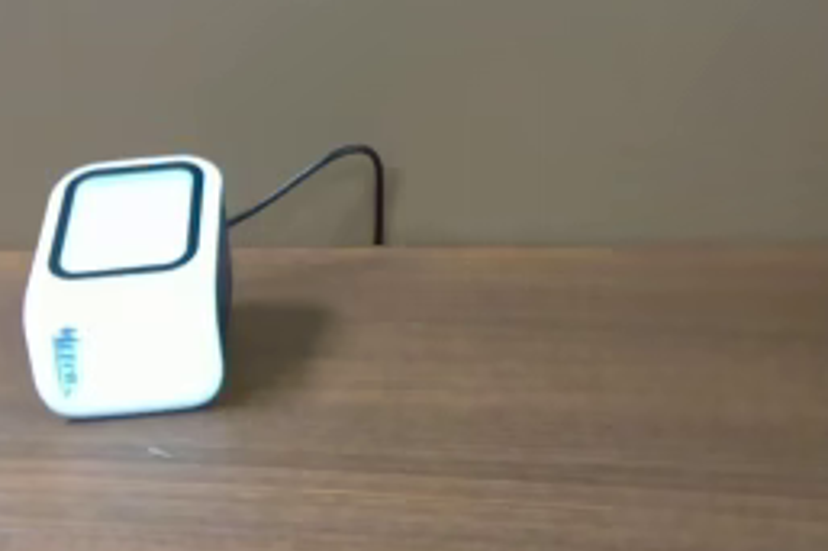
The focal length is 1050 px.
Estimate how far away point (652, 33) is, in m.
0.567
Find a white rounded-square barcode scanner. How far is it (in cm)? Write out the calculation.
Location: (130, 285)
Edges: (28, 295), (230, 278)
Size in the image = √((230 − 28)² + (295 − 278)²) = 203 px
True size ≈ 9.3 cm
Depth = focal length × true size ÷ size in the image = 1050 × 9.3 ÷ 203 = 48.1 cm
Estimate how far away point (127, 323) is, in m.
0.477
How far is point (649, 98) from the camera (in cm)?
58.4
